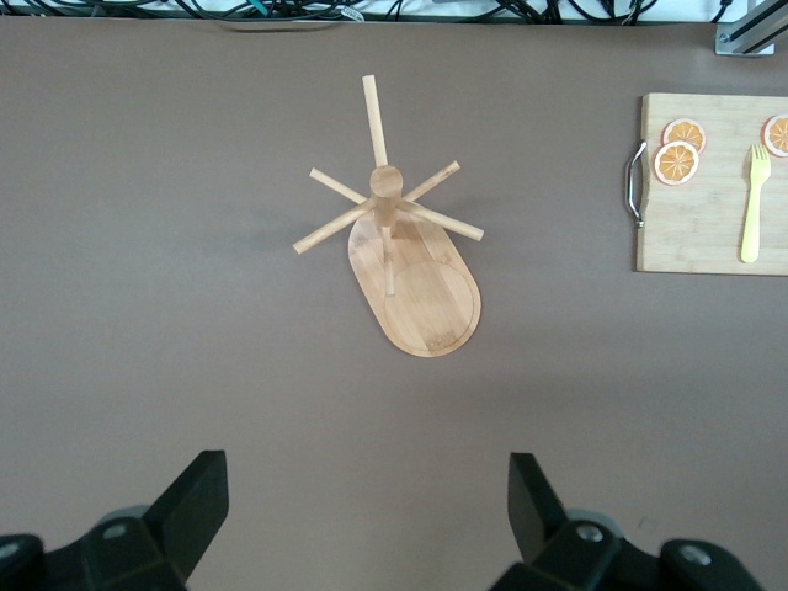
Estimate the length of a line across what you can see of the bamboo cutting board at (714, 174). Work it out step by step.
Physical size ≈ 23.6 cm
Edge pixels: (712, 272), (716, 96)
Size in the image = sqrt((716 - 712)^2 + (272 - 96)^2) = 176 px
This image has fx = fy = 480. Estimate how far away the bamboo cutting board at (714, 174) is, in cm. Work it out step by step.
Distance = focal length * physical size / size in the image = 480 * 23.6 / 176 = 64.4 cm
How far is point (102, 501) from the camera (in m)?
0.64
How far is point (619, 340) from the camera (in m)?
0.66
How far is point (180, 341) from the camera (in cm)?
63.6
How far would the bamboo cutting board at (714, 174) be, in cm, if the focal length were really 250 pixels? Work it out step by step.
Distance = focal length * physical size / size in the image = 250 * 23.6 / 176 = 33.5 cm
